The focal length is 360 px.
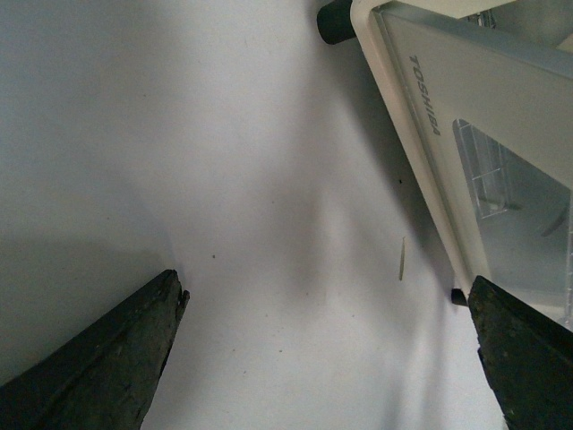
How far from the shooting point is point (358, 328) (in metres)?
0.204

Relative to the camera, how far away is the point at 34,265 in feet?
0.254

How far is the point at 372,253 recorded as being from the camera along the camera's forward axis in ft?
0.720

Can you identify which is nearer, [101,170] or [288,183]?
[101,170]

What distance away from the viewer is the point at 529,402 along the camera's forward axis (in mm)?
77

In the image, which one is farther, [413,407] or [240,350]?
[413,407]

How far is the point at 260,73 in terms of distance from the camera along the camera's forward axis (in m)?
0.138

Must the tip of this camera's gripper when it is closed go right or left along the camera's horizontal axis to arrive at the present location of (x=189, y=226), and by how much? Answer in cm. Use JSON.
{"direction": "left", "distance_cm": 4.0}

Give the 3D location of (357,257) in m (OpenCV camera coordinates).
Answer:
(0.041, 0.021, 0.203)

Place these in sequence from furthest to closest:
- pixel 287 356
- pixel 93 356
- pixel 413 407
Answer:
pixel 413 407 > pixel 287 356 > pixel 93 356

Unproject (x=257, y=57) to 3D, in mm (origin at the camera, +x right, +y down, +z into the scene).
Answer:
(-11, -62, 136)

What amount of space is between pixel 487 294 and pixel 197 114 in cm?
9.8

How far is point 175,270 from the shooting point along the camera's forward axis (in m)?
0.100

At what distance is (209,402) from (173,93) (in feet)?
0.320

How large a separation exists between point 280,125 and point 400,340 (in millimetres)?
190

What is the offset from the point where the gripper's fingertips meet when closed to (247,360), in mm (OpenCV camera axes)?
(-24, 33, 28)

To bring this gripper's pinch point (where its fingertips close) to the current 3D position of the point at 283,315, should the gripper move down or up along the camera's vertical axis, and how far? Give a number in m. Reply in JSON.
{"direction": "down", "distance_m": 0.021}

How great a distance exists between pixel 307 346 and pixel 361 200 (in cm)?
8.9

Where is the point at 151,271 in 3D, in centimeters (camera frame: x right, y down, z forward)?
(-3.7, 1.4, 9.9)

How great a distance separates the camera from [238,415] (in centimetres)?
12.7

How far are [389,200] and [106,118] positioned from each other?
19.1 cm

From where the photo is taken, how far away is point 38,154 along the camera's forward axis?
0.256 feet

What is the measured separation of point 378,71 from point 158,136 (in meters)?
0.103

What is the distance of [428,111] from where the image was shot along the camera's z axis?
0.534 feet

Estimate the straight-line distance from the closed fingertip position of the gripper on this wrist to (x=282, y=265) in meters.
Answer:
0.047

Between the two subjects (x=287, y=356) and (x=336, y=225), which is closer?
(x=287, y=356)

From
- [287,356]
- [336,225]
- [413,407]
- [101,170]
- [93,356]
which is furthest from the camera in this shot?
[413,407]
